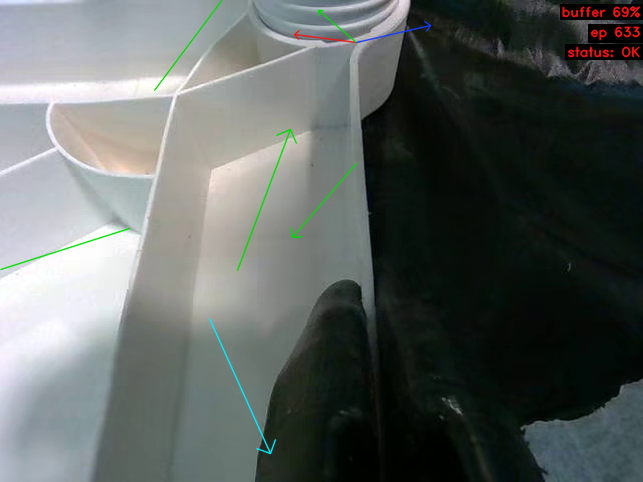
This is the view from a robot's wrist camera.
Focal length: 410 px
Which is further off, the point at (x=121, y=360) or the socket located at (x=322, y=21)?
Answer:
The more distant is the socket located at (x=322, y=21).
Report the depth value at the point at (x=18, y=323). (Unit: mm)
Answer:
Close to 139 millimetres.
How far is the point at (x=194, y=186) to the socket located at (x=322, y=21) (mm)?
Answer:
Estimated: 78 millimetres.
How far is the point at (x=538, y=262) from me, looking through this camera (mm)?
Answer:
Estimated at 132 millimetres.
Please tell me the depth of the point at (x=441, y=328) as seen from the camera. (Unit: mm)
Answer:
About 69 millimetres from the camera.
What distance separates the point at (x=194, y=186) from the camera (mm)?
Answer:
Roughly 156 millimetres.
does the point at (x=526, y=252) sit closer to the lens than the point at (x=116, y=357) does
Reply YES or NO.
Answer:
NO
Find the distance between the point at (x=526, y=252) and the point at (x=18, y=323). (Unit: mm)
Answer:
Somewhere around 174 millimetres.
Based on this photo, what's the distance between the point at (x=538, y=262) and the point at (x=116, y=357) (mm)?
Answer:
I'd say 127 millimetres.
